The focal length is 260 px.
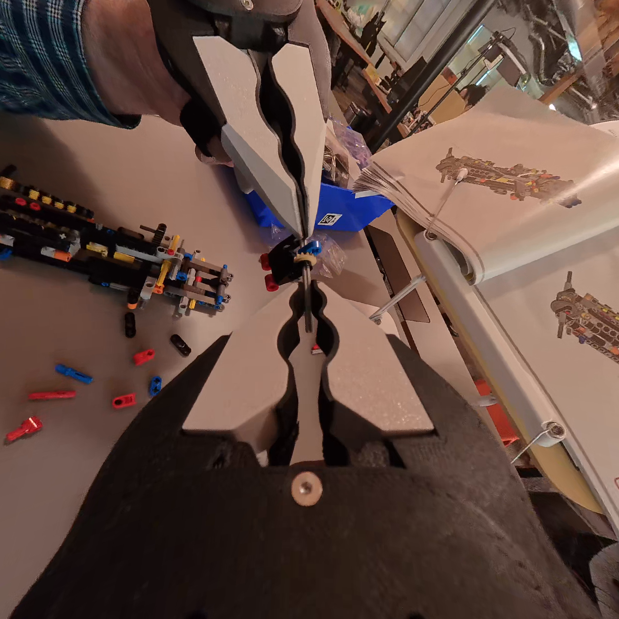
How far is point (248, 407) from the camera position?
6.8cm

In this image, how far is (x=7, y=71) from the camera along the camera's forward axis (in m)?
0.191

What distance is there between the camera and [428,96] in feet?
6.333

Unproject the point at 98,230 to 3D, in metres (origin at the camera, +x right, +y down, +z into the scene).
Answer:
(-0.181, -0.067, 0.222)

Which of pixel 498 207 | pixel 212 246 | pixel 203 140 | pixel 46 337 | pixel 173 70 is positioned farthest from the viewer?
pixel 212 246

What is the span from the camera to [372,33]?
3717 mm

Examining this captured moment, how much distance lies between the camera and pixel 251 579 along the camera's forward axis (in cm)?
3.9

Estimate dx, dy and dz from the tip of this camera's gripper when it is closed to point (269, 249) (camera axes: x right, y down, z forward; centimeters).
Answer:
(-5.9, -7.4, 22.8)

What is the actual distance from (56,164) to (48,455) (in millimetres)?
274

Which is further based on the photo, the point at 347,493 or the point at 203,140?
the point at 203,140

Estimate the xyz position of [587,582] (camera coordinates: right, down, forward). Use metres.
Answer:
(0.339, 0.333, 0.317)

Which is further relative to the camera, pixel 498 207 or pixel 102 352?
pixel 498 207

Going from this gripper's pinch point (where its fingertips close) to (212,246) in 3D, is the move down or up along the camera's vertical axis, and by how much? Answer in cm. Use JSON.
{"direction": "up", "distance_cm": 6.5}

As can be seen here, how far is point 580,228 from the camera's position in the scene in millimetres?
228

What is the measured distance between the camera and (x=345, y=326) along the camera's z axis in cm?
9.8

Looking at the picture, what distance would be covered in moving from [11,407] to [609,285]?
1.544 feet

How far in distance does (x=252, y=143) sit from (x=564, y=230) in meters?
0.271

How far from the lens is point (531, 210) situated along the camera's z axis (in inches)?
9.24

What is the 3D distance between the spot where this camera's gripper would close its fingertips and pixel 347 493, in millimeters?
115

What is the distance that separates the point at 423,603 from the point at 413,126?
270.8 centimetres

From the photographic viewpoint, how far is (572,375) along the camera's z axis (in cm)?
21.4

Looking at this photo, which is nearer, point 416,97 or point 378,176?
point 378,176

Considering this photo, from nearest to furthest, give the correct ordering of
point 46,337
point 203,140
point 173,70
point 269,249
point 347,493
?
point 347,493, point 173,70, point 203,140, point 46,337, point 269,249

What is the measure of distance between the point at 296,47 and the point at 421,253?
199 mm

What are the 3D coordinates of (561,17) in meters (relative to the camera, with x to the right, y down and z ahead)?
(3.938, -4.573, 4.064)

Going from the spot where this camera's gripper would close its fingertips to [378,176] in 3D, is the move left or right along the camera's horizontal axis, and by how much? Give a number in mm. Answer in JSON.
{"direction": "right", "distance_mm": 87}

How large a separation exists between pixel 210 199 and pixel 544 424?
433 millimetres
